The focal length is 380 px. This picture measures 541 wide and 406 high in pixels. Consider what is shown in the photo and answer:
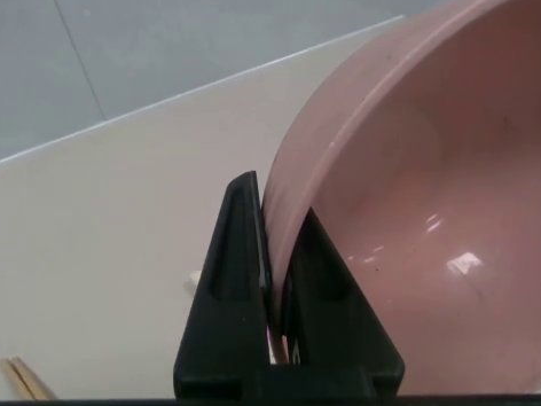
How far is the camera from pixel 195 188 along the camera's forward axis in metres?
0.41

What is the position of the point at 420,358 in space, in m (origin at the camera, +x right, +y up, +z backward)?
(0.057, -0.060, -0.149)

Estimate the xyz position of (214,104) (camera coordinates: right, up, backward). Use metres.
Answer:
(-0.081, 0.140, -0.534)

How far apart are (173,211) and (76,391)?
0.18 meters

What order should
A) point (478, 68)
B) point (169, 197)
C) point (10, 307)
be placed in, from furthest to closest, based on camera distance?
point (169, 197) > point (10, 307) > point (478, 68)

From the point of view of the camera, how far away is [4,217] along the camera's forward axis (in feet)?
1.23

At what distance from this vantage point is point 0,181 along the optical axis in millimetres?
413

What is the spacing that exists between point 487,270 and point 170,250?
0.27m

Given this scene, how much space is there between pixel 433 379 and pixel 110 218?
328mm

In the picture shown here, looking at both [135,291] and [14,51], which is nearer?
[135,291]

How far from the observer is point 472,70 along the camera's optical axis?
0.12m

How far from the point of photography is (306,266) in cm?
8.2

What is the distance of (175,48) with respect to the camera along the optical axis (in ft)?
1.72

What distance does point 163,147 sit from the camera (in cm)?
46.3

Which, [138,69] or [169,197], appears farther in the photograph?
[138,69]

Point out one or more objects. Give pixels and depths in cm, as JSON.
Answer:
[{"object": "bowl", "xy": [444, 192], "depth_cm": 15.6}]

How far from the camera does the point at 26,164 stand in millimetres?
435

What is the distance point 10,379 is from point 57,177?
23.2 cm
